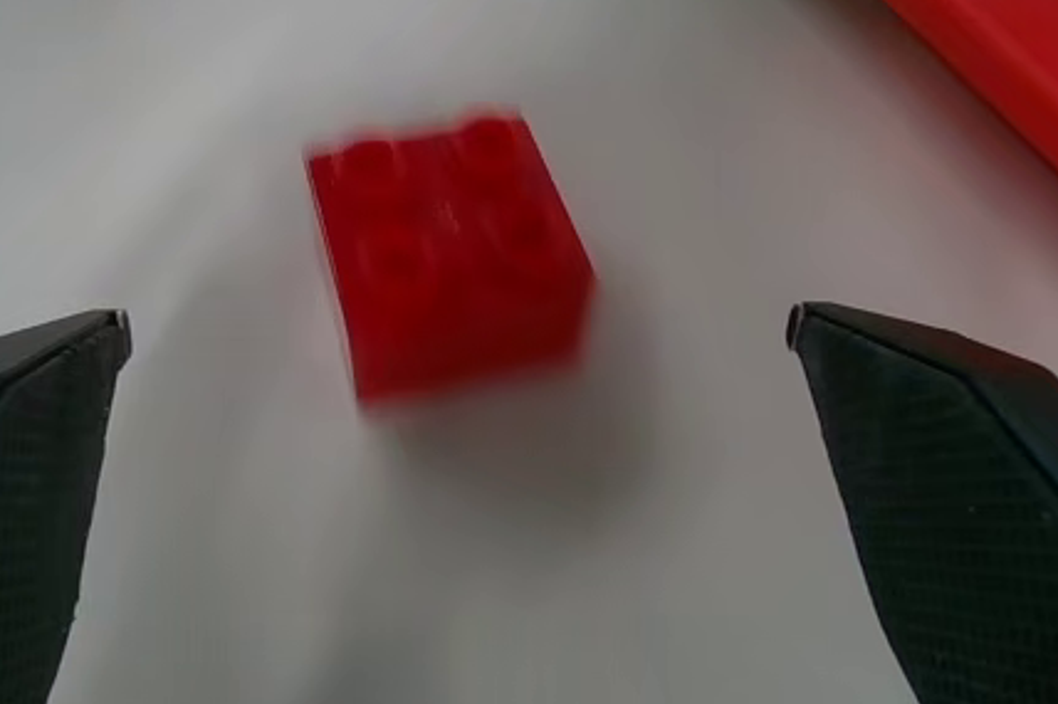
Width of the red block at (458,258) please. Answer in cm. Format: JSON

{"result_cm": 3.1}

